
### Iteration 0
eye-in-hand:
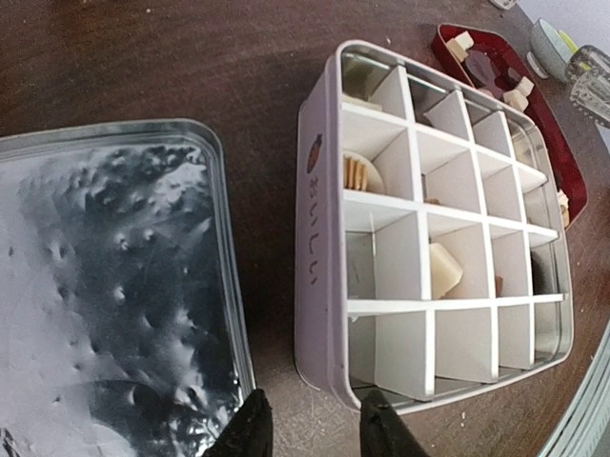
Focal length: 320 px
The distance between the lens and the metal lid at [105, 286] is 0.131 meters.
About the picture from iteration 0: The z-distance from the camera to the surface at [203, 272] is 0.149 meters.
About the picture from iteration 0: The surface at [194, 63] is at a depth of 0.175 meters.

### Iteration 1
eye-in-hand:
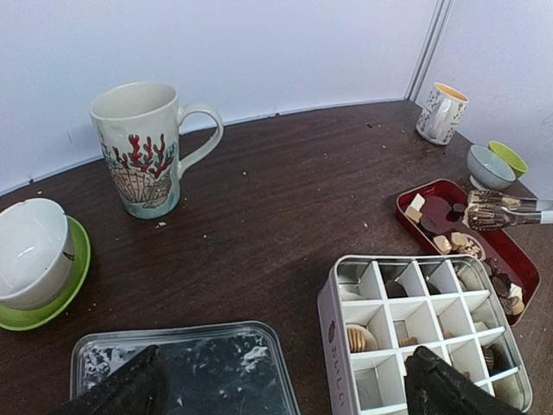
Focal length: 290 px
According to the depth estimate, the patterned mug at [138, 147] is 0.243 meters from the camera.

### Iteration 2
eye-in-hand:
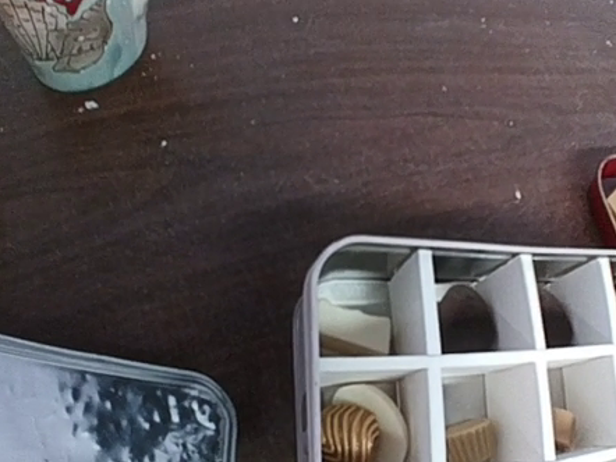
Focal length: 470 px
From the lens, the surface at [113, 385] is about 0.186 meters away.
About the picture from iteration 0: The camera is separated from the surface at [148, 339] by 0.134 meters.

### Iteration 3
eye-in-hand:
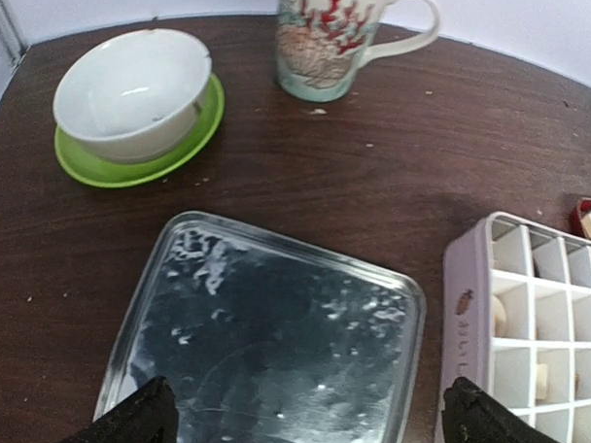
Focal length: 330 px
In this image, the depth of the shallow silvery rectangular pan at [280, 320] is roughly 0.206 meters.
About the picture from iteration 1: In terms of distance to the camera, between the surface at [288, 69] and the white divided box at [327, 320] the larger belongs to the surface at [288, 69].
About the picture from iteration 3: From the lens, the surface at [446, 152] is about 0.290 meters away.
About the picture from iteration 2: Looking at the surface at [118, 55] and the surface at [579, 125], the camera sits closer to the surface at [118, 55].
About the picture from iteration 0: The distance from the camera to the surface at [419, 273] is 0.138 meters.
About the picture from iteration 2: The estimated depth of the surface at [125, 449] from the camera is 0.176 meters.
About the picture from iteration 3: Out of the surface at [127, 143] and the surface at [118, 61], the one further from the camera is the surface at [118, 61].
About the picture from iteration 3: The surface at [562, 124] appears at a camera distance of 0.363 meters.
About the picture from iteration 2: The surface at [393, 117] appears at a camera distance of 0.264 meters.
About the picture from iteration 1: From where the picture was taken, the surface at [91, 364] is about 0.194 meters away.
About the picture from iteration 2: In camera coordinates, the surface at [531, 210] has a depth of 0.251 meters.
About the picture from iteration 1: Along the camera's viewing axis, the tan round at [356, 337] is 0.222 meters out.
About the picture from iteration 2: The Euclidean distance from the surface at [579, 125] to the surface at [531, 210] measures 0.095 meters.
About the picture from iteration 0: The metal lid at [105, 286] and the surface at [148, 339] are 0.033 meters apart.
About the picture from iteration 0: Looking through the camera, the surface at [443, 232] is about 0.176 meters away.
